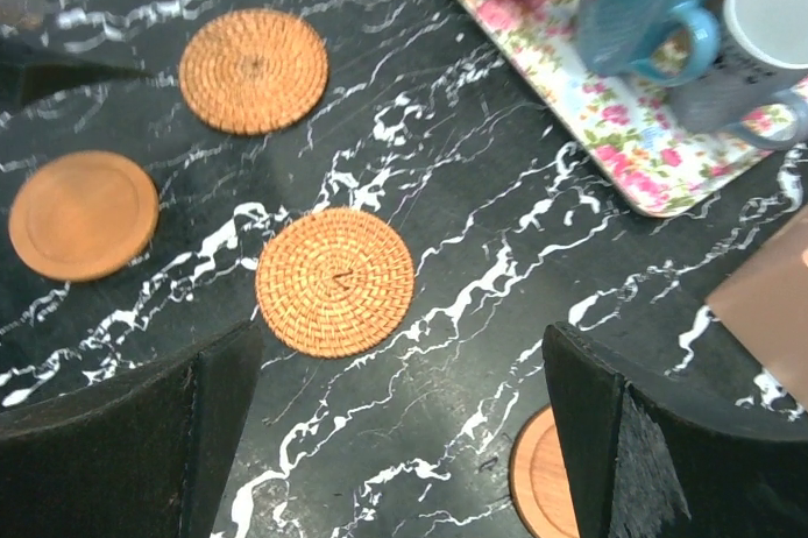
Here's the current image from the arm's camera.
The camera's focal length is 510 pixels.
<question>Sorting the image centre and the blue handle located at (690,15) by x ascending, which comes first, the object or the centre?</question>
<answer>the centre</answer>
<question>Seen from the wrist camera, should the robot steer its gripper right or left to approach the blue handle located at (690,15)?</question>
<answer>right</answer>
